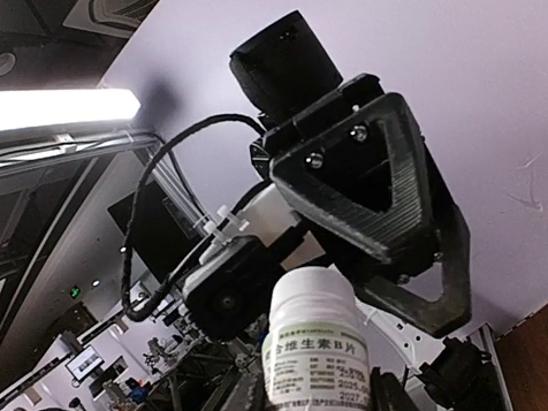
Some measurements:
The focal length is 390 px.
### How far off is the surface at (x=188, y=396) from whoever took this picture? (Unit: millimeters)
Depth: 3748 mm.

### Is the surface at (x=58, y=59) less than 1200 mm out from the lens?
no

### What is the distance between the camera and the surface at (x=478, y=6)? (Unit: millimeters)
Depth: 534 mm.

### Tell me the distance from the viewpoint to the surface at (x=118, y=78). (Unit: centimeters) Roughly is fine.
78 cm from the camera.

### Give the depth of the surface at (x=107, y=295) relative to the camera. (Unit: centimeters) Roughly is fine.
The depth is 473 cm.

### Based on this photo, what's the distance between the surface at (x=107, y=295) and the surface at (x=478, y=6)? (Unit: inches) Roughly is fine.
Somewhere around 202 in.

